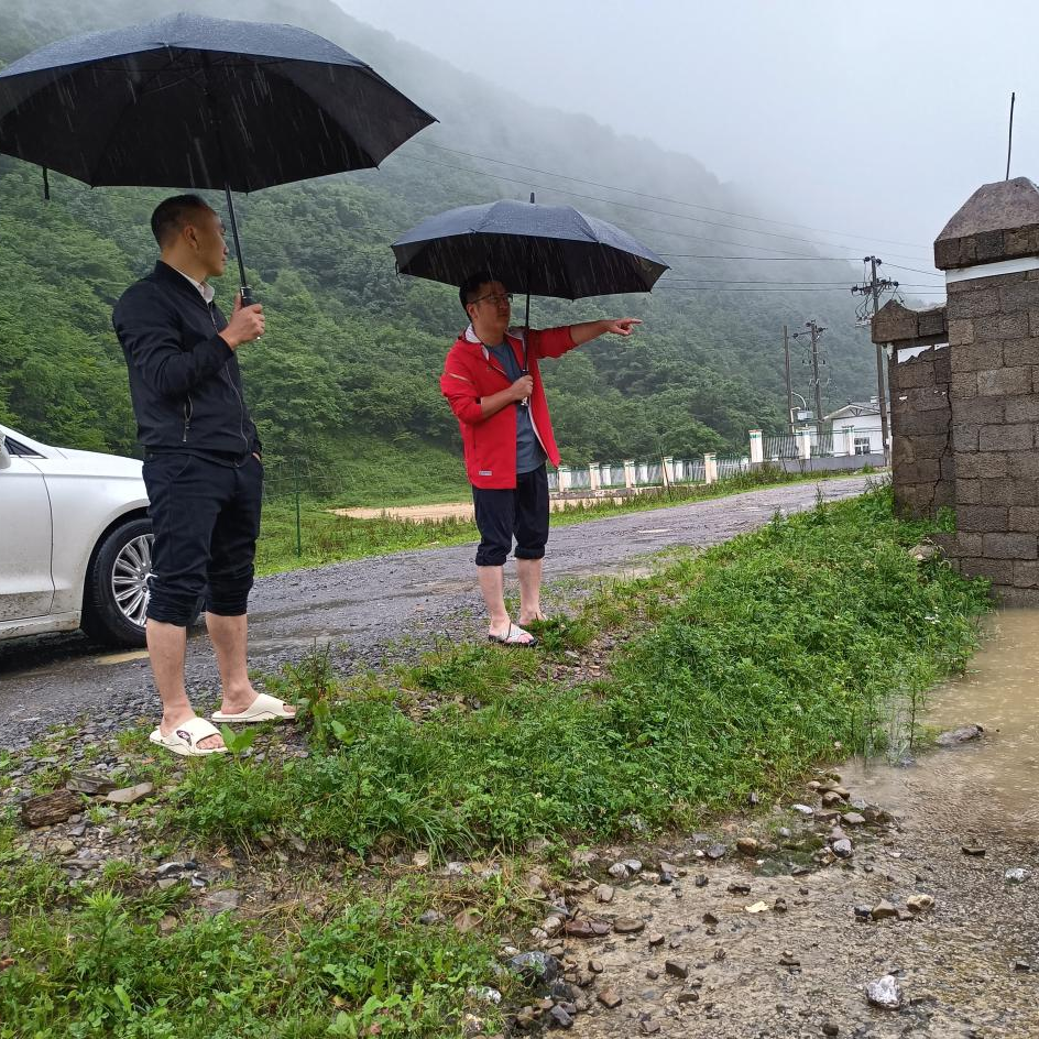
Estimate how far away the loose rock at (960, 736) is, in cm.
470.7
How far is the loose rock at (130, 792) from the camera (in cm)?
334.8
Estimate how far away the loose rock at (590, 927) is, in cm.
290.4
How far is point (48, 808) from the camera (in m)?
3.248
